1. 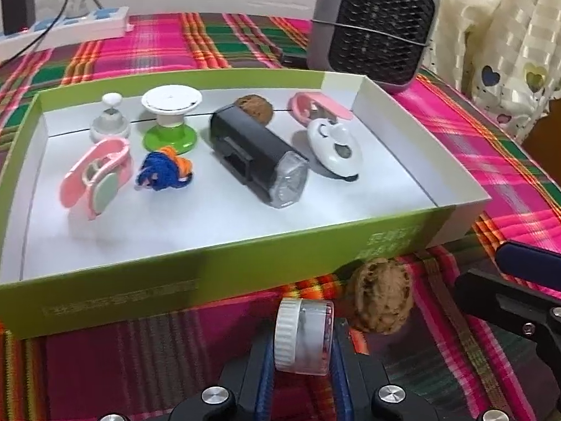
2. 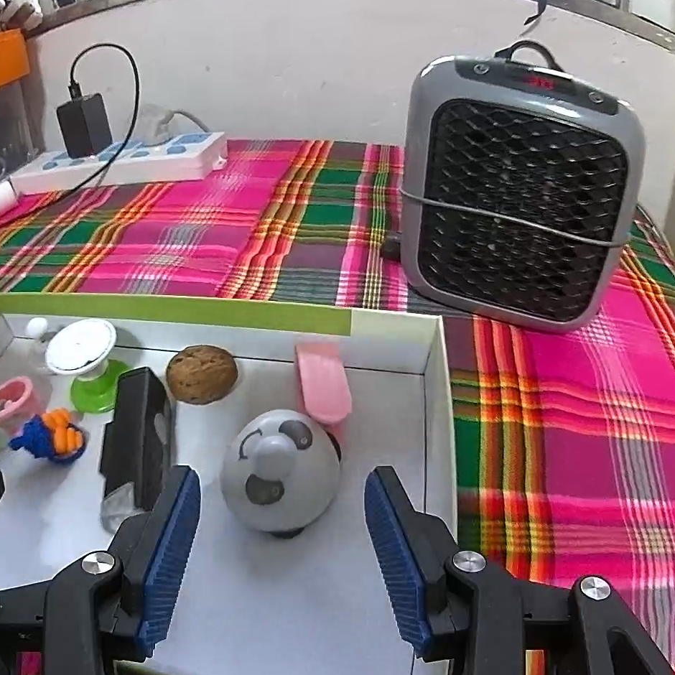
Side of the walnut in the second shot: left.
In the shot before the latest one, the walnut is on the right.
